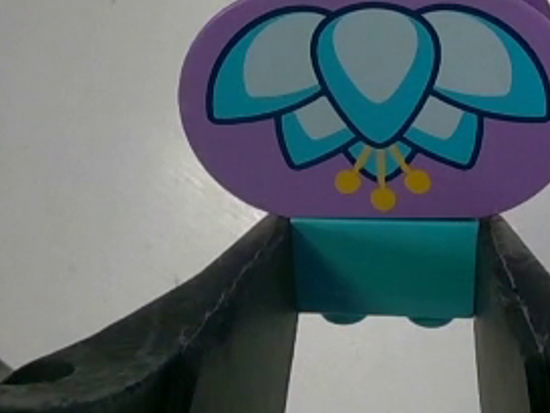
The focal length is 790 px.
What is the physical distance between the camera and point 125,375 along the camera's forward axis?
0.263ft

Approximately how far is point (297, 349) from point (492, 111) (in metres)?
0.223

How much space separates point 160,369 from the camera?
8.2 centimetres

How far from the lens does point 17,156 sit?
37.3 cm

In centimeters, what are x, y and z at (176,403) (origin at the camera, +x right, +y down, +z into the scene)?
(-0.9, 1.8, 7.8)

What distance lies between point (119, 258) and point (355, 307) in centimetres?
22.7

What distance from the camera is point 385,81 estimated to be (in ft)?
0.387

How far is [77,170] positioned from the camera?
0.362 meters

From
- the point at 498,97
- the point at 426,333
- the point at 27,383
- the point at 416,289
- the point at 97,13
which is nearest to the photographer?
the point at 27,383

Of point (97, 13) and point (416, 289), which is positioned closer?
point (416, 289)

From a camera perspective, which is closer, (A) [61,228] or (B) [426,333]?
(B) [426,333]

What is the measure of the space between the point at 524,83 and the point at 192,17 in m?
0.243

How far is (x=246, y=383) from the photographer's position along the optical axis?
10.6cm

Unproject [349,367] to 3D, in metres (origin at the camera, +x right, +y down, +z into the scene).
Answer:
(0.030, 0.063, 0.318)

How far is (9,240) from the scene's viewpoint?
0.376 metres

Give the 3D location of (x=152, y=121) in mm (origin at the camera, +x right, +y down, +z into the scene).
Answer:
(-51, -36, 347)

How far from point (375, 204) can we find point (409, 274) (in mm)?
16

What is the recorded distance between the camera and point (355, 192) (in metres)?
0.128

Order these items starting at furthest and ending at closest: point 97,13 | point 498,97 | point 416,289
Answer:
point 97,13 > point 416,289 > point 498,97

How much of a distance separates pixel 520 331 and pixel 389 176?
4.3cm

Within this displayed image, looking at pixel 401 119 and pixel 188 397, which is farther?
pixel 401 119

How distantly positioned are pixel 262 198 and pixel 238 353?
0.120 feet

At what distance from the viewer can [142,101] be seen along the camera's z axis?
348mm
